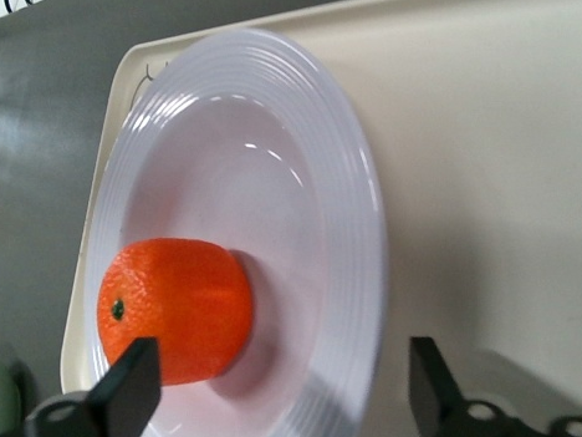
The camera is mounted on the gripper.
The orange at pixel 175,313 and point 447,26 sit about 157 millimeters from each other.
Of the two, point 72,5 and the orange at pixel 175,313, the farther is point 72,5.
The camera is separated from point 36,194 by 498 millimeters.
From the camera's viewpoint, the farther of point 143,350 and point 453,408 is point 143,350.
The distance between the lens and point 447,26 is 176 millimeters.
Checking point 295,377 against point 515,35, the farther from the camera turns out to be point 295,377.
